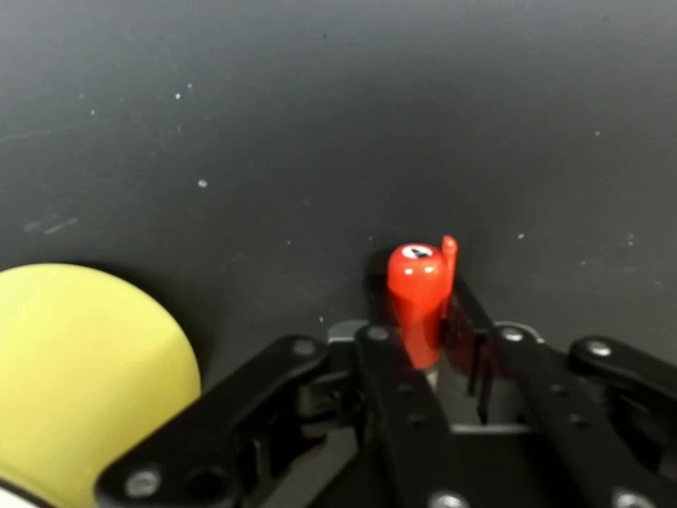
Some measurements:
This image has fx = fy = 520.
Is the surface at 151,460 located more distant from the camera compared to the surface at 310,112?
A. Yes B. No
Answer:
B. No
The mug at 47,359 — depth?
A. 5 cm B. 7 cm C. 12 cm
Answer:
C. 12 cm
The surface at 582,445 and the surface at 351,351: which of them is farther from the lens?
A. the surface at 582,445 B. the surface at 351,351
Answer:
B. the surface at 351,351
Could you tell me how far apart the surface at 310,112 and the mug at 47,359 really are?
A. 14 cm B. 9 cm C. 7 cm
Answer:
B. 9 cm
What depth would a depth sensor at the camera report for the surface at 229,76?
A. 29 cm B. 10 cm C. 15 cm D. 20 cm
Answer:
C. 15 cm
